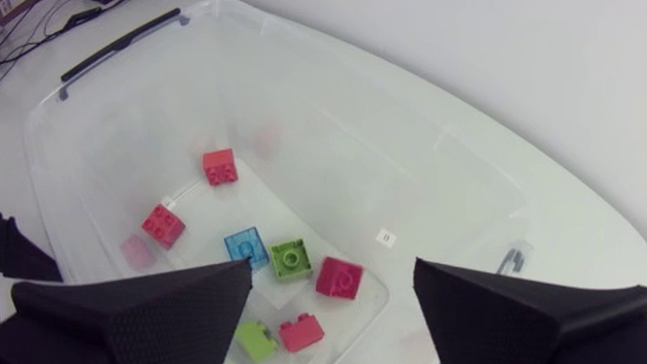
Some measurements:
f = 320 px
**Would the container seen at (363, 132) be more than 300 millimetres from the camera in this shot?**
No.

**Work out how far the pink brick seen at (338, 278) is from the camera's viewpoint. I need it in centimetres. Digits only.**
25.9

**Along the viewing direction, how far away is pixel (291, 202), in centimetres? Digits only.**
31.2

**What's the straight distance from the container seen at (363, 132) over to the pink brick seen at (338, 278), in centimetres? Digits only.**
13.0

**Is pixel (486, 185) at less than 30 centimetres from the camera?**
Yes.

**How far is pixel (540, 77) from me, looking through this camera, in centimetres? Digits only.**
34.2

